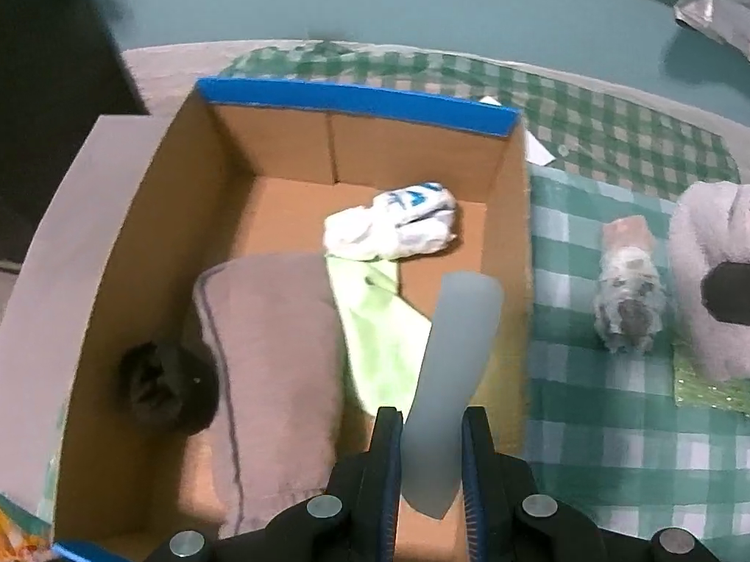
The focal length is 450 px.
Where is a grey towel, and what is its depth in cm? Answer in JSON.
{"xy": [721, 220], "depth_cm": 11.5}
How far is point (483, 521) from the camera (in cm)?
7.7
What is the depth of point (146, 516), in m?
0.241
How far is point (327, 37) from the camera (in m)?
0.797
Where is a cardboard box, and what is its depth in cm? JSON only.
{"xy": [255, 160], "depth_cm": 33.5}
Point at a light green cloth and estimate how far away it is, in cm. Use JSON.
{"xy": [386, 333], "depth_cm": 29.5}
